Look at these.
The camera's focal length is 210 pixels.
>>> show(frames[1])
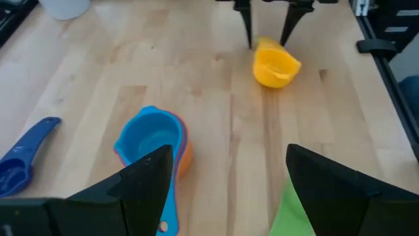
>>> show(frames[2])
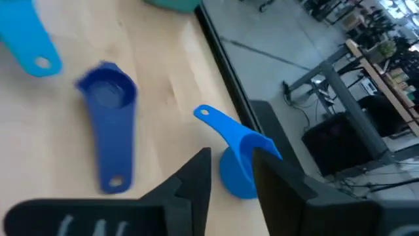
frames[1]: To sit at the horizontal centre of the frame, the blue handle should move right.
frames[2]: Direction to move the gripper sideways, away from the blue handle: right.
